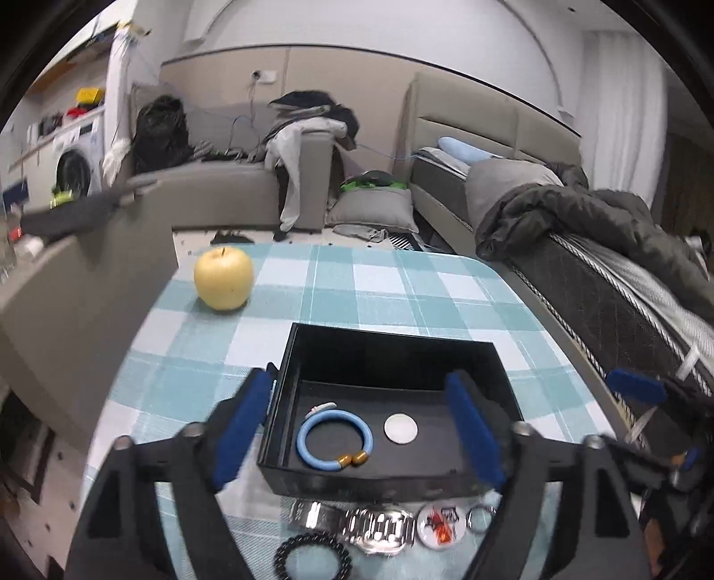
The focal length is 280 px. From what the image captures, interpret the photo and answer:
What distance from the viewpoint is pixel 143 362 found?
22.6cm

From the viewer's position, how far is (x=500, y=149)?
1.632 m

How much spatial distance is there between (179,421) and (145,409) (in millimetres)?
41

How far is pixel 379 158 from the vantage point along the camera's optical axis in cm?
173.6

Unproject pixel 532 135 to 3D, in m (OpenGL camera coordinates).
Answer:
(1.430, 1.381, -1.583)

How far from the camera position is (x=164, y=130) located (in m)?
0.945

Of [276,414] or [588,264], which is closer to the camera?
[276,414]

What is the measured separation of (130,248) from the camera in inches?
11.05

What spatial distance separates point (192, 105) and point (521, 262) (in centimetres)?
199.7

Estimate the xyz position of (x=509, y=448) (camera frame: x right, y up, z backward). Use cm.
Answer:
(4.5, -4.2, -6.4)

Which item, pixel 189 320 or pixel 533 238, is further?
pixel 533 238

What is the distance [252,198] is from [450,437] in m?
1.252

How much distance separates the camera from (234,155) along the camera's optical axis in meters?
1.192

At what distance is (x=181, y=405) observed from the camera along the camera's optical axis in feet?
0.665

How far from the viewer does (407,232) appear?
4.565ft

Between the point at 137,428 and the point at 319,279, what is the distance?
0.307 m

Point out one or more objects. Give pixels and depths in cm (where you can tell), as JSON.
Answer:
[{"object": "pale round disc", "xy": [400, 428], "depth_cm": 21.8}, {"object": "round printed badge", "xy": [439, 527], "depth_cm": 14.6}, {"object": "small metal ring", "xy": [481, 519]}, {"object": "steel watch", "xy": [370, 529], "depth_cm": 13.8}, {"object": "open black box", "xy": [392, 353], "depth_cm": 22.4}, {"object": "yellow apple", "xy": [224, 279], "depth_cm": 27.5}]

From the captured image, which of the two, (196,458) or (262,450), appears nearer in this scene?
(196,458)
